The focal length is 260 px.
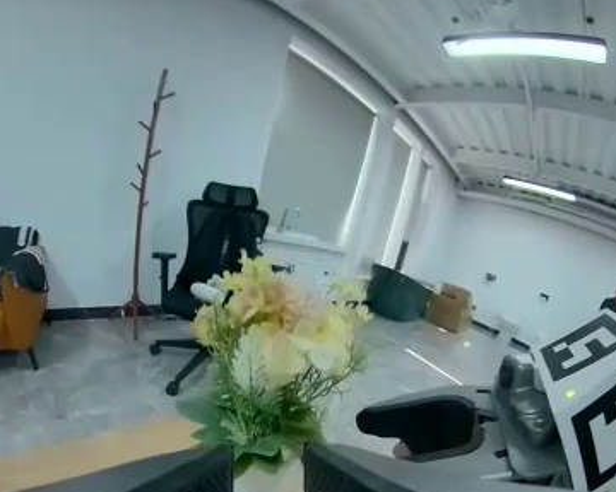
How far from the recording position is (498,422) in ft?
0.411

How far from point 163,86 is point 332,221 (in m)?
2.088

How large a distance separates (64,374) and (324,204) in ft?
8.720

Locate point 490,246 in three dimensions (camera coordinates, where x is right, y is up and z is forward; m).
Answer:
(3.578, 0.144, 4.803)

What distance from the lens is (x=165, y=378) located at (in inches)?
42.01

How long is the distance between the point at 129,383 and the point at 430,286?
14.037 ft

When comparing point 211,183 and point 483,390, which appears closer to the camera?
point 483,390

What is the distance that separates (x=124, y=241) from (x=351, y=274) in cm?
260.8

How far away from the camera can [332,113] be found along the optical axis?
9.089 ft

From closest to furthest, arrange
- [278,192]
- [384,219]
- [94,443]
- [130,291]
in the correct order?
[94,443]
[130,291]
[278,192]
[384,219]

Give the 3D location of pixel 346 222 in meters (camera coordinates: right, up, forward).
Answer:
(0.461, 0.282, 3.215)

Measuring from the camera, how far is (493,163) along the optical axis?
3853mm

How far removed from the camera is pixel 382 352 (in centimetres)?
217.4

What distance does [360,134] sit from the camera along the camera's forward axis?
314.6 centimetres

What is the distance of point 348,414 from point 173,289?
114.4cm

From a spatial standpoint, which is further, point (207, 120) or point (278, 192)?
point (278, 192)

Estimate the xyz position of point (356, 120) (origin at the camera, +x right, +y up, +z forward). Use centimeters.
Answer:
(57.6, 147.1, 306.2)

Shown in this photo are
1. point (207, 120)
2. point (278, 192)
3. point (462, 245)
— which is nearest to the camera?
point (207, 120)

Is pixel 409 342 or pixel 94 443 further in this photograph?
pixel 409 342

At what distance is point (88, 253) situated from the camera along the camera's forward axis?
1.384m

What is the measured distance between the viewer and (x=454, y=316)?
3659 millimetres

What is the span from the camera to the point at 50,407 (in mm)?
611

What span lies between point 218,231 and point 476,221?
209.60 inches
